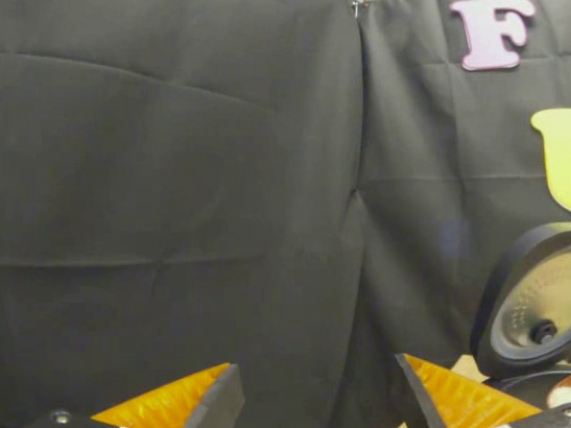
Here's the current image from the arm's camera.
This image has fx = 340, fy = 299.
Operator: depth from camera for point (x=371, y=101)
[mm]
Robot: 1073
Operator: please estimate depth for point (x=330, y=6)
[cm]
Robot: 104.8
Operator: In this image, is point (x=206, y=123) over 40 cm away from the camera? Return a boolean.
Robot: true
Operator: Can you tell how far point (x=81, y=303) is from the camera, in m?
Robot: 0.532
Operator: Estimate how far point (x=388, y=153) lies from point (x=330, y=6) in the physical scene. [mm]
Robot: 713
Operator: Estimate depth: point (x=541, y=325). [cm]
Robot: 38.7
